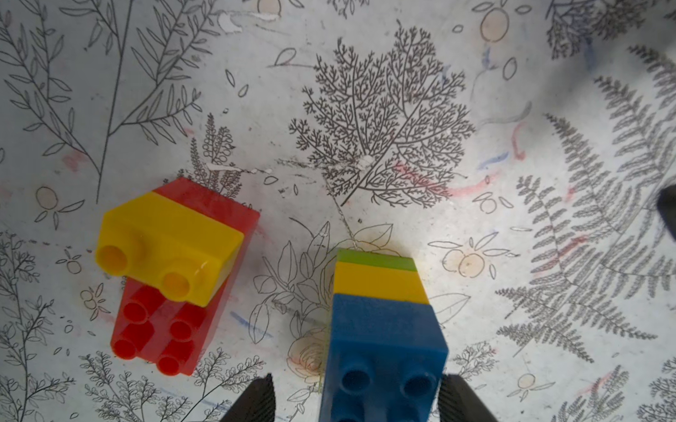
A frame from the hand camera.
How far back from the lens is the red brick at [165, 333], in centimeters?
11.4 centimeters.

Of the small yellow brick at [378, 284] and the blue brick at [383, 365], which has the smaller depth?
The blue brick.

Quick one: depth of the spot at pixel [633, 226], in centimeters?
11.6 centimeters.

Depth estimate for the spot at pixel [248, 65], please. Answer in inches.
4.1 inches.

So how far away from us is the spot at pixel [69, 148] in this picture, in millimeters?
116 millimeters.

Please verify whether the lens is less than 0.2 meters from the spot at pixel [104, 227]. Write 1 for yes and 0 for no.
1

